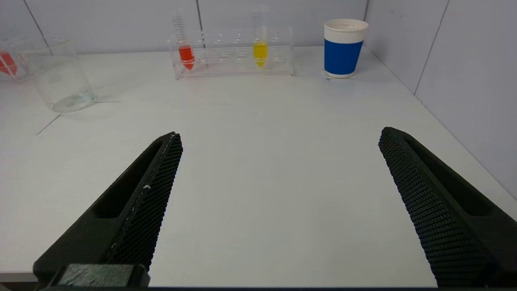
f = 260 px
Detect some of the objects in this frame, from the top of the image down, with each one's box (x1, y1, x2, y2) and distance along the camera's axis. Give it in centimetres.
tube with yellow liquid: [253, 5, 268, 68], 64.1 cm
tube with red liquid: [173, 11, 195, 70], 51.2 cm
blue white paper cup: [324, 19, 368, 78], 44.8 cm
clear test tube rack: [168, 26, 294, 80], 63.2 cm
clear glass beaker: [15, 37, 96, 113], 39.3 cm

